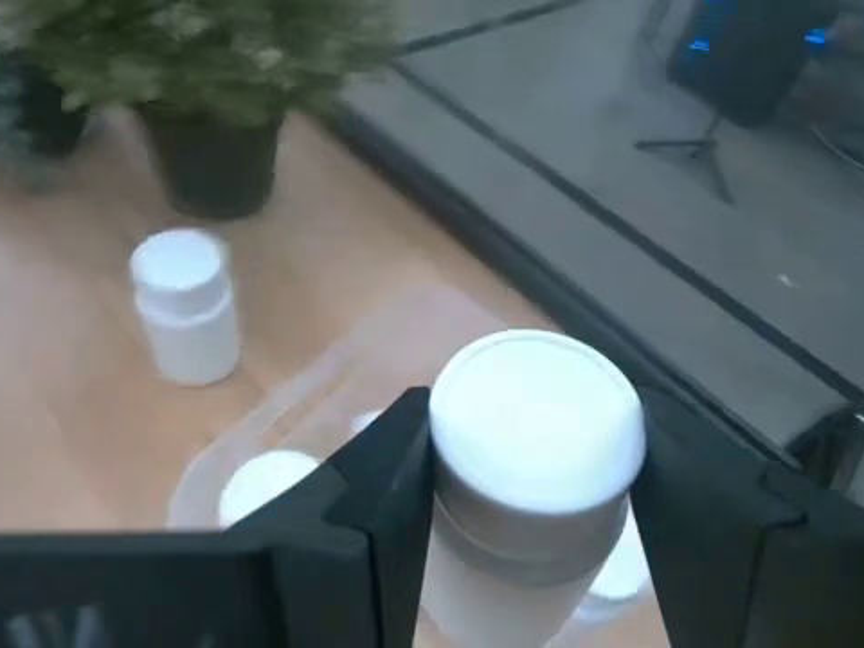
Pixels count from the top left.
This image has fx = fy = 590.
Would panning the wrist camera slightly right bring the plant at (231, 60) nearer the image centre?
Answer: no
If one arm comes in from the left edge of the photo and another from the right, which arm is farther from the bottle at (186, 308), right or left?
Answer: right
